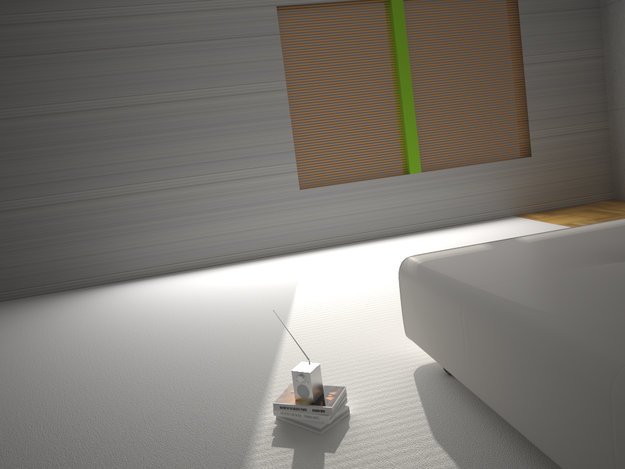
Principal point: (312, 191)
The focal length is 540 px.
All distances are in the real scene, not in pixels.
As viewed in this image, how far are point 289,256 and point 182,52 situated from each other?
2352mm

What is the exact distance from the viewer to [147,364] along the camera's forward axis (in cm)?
314

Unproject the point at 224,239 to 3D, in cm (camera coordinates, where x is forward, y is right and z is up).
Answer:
(565, -92, -51)

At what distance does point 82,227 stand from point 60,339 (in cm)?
174

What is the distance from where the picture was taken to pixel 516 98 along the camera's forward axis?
6340 mm

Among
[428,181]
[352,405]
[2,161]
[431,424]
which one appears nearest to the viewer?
[431,424]

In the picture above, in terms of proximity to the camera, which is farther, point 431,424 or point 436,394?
point 436,394

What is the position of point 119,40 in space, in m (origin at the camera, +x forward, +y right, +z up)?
(5.30, -1.90, 1.48)

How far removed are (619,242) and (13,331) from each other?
416cm

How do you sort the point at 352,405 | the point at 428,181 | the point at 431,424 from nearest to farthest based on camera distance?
the point at 431,424 < the point at 352,405 < the point at 428,181

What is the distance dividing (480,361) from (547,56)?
208 inches

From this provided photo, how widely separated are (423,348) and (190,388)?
3.89ft

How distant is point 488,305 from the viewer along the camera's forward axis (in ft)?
6.39

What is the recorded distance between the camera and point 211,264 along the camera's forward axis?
5.63 meters

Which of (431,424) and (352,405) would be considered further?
(352,405)

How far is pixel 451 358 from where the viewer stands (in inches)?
88.7

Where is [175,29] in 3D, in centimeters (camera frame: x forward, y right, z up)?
(541, -137, 163)

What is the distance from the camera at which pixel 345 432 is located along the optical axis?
2147 mm

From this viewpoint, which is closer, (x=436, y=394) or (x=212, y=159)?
(x=436, y=394)

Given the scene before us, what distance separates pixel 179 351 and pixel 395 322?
4.38 ft

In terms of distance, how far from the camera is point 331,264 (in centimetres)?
508

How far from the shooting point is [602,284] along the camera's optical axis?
1947mm

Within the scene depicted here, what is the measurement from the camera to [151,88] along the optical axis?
212 inches
